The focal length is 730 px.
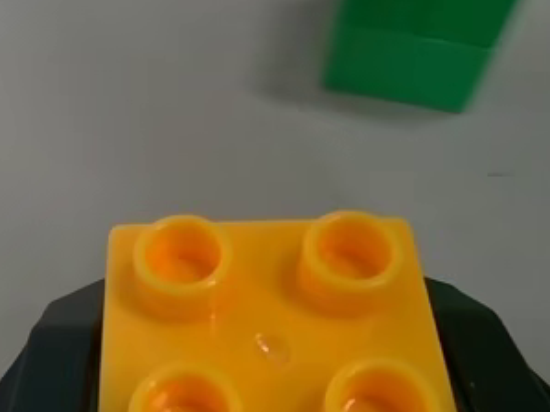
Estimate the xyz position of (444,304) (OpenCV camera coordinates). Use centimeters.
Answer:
(1.8, 1.1, 8.2)

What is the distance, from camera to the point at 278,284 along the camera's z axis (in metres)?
0.077

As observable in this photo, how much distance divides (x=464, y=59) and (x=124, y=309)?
95 mm

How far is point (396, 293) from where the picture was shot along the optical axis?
7.8cm

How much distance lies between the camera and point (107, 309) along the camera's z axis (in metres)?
0.074

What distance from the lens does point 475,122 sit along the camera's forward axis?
154mm

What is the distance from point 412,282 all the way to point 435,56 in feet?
0.253

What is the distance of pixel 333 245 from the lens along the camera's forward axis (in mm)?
80

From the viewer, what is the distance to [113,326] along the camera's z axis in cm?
7.2

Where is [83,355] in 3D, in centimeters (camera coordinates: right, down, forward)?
(-1.9, 1.5, 7.0)

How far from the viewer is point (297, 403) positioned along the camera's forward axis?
0.221 feet

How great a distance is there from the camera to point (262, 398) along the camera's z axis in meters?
0.067

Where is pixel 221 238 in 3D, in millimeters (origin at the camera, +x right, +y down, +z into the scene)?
(-6, 3, 76)

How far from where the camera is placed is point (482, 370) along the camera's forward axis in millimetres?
72

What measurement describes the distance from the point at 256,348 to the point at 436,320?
2.1cm
